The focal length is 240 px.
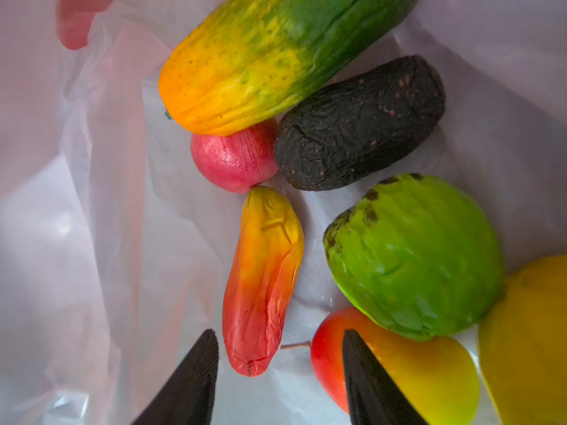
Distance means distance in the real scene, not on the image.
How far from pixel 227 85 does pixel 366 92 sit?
0.063 metres

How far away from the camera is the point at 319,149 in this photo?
4.69 inches

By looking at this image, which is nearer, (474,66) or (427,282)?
(427,282)

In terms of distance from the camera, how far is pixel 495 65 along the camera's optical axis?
0.375 feet

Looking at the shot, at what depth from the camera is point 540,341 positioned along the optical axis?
7.4 centimetres

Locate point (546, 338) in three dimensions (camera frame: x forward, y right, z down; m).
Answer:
(0.073, 0.080, 0.035)

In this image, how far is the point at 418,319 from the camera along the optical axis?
0.092 meters

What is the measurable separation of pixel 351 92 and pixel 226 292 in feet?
0.412

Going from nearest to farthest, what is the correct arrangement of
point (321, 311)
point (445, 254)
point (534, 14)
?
point (445, 254), point (534, 14), point (321, 311)

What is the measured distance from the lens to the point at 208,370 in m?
0.074

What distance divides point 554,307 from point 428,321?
0.117 ft

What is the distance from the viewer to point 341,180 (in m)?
0.125

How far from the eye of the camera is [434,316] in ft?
0.296

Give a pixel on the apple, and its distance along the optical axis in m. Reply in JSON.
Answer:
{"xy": [235, 158], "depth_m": 0.147}

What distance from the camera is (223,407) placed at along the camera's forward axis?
10.07 inches

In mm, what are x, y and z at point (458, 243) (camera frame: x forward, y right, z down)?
(85, 62, 10)

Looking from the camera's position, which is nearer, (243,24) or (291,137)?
(243,24)

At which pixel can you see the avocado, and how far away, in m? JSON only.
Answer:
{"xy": [360, 125], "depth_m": 0.111}

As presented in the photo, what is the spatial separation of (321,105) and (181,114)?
6.7cm
